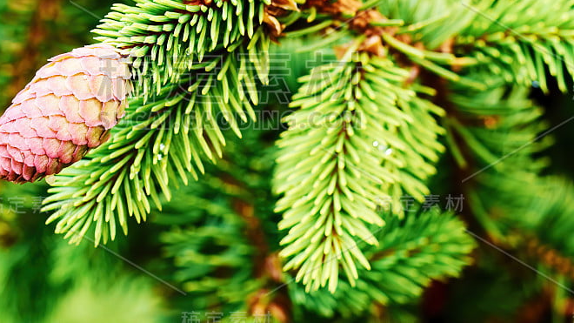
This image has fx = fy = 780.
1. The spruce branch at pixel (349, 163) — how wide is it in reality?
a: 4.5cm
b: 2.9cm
a
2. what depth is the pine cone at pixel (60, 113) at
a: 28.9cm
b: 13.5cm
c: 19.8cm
c
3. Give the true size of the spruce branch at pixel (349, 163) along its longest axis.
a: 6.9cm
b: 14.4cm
a
